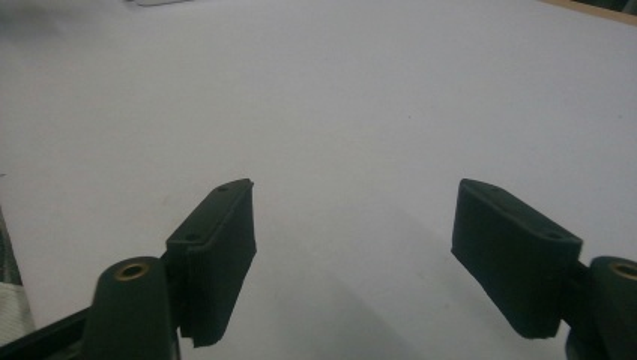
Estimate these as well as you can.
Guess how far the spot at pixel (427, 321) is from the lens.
~12.8 cm
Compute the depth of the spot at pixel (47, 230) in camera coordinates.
~15.8 cm
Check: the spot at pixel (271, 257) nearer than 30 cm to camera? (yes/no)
yes
